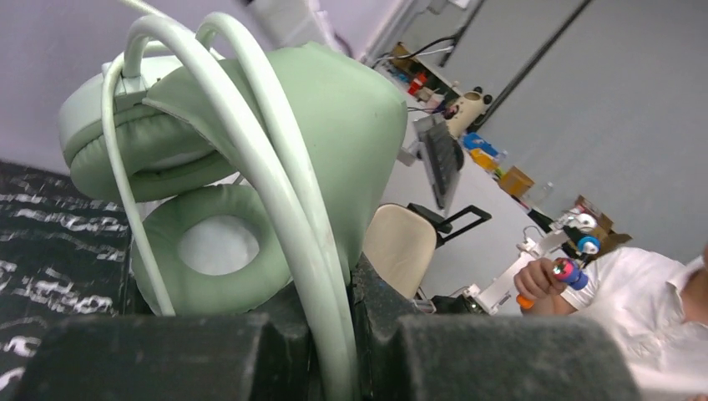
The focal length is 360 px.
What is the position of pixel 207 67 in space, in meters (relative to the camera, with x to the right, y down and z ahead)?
(-0.028, -0.028, 0.073)

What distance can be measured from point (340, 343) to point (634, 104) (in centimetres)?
276.0

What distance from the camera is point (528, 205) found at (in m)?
2.38

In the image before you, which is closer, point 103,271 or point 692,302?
point 103,271

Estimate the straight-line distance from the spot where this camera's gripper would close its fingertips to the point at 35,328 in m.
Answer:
0.51

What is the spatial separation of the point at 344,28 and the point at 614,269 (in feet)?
2.87

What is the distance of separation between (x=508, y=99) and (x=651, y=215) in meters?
1.26

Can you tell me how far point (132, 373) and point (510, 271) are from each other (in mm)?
1069

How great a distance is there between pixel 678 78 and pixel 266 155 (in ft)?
9.15

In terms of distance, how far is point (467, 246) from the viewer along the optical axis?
2320 mm

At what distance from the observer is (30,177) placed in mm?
598

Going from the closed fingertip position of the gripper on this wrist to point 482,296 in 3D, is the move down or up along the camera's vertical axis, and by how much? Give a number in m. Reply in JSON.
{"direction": "down", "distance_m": 0.237}

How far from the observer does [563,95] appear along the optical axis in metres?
2.46

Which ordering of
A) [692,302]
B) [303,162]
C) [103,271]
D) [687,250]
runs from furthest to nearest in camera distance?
[687,250] > [692,302] > [103,271] > [303,162]

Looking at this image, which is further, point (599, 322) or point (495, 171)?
point (495, 171)

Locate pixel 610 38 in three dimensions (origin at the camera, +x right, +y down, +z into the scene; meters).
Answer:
(1.718, -1.083, 2.321)

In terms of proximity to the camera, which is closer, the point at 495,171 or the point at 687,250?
the point at 687,250

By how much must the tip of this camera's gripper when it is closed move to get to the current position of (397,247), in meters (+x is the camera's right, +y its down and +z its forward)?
(0.199, 0.153, 1.264)

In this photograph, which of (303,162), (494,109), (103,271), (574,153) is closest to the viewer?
(303,162)

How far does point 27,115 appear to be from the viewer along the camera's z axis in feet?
1.93

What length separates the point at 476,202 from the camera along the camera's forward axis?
236.8cm

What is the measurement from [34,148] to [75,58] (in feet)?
0.61

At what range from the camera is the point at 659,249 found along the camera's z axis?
1888 millimetres

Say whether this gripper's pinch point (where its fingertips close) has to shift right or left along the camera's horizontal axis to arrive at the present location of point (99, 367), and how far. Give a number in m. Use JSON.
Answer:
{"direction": "left", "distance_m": 0.019}

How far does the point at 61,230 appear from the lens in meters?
0.56

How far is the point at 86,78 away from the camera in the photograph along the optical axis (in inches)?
22.88

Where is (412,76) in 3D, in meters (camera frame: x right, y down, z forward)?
(0.648, -1.281, 3.614)
